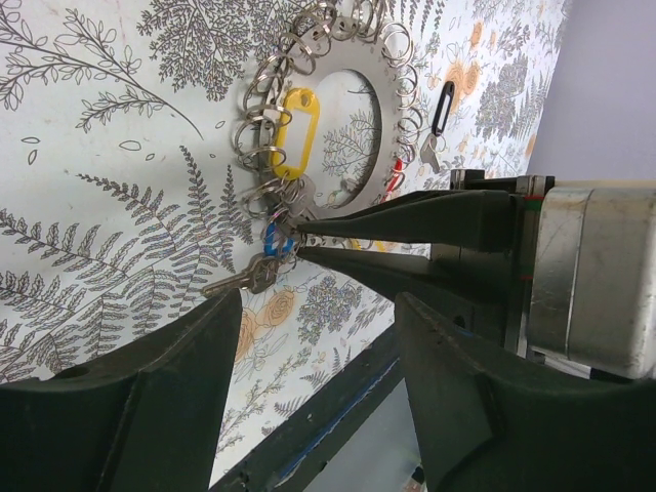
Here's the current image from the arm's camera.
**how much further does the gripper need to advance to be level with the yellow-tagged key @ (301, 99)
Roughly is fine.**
5 inches.

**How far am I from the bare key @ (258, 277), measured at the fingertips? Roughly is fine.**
4 inches.

